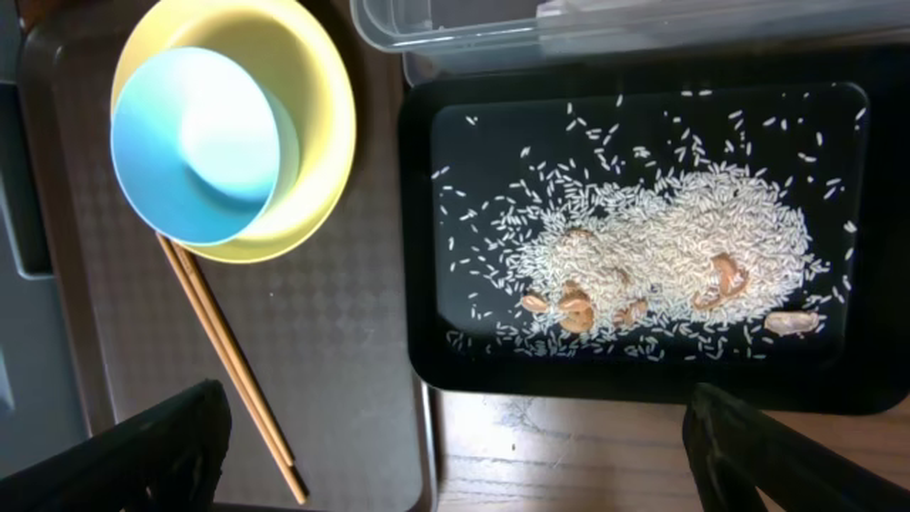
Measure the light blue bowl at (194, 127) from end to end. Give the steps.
Real span ≈ 11.5 cm
Endpoints: (135, 209), (256, 83)
Span in the image = √((256 − 135)² + (209 − 83)²) = 175 px
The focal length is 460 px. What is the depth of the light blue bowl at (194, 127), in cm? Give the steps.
Depth = focal length × real span ÷ span in the image = 460 × 11.5 ÷ 175 = 30.2 cm
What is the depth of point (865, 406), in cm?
24.4
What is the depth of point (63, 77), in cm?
35.0
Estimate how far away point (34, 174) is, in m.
0.356
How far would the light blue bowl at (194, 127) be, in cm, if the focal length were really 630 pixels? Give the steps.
Depth = focal length × real span ÷ span in the image = 630 × 11.5 ÷ 175 = 41.4 cm
